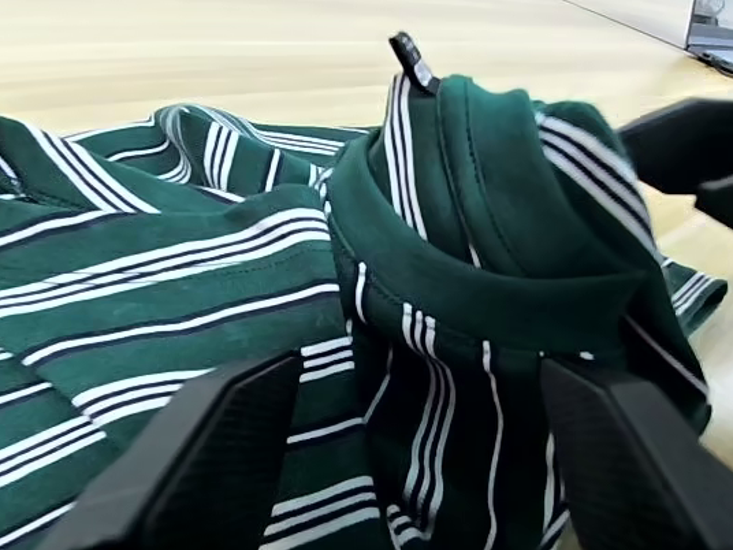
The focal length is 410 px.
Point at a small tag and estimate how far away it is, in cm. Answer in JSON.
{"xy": [413, 63], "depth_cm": 10.9}
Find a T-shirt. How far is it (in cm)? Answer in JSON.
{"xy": [451, 244], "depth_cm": 10.9}
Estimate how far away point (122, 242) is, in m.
0.123
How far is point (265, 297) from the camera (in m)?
0.120
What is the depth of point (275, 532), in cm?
9.6
